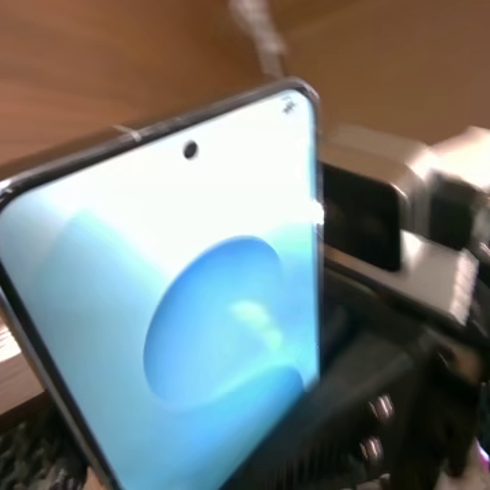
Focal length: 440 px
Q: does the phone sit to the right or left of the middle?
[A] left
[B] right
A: [A] left
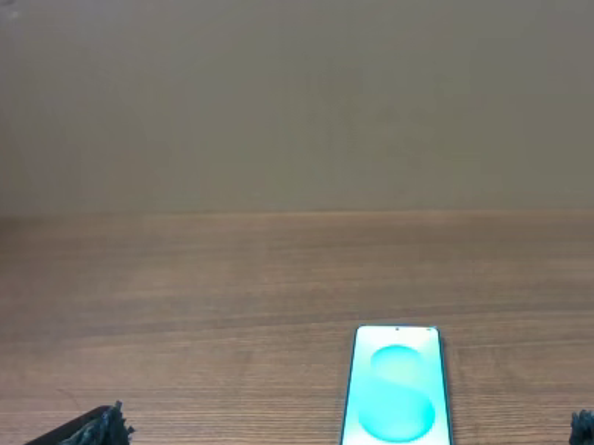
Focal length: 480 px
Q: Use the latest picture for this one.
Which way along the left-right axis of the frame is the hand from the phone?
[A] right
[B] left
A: [B] left
